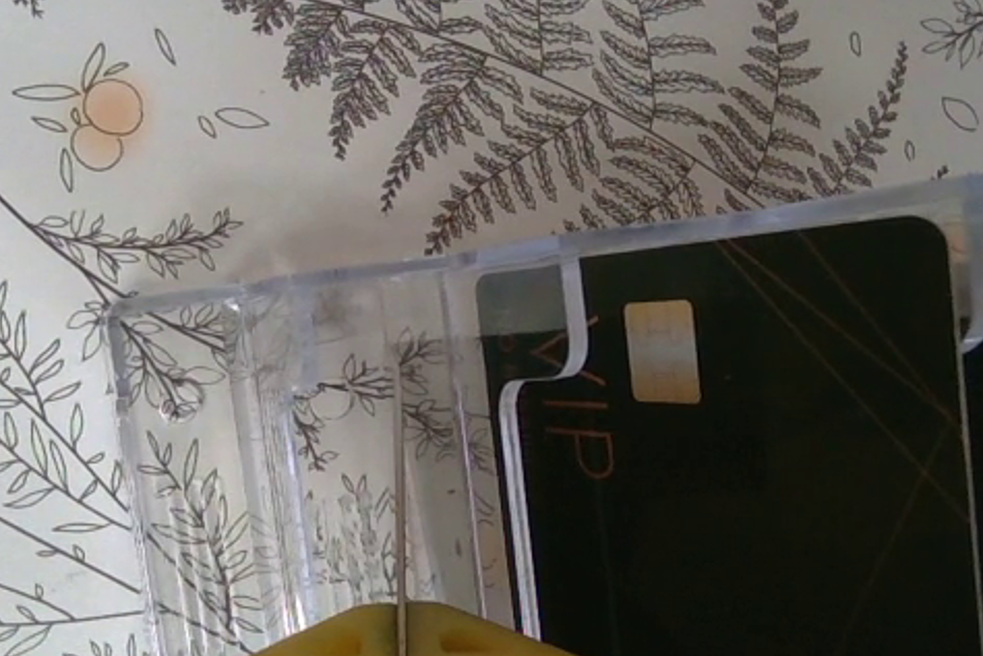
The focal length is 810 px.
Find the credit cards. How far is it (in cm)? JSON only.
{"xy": [735, 522], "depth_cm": 8.0}
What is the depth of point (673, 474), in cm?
8.4
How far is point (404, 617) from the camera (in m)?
0.084
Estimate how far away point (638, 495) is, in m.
0.087
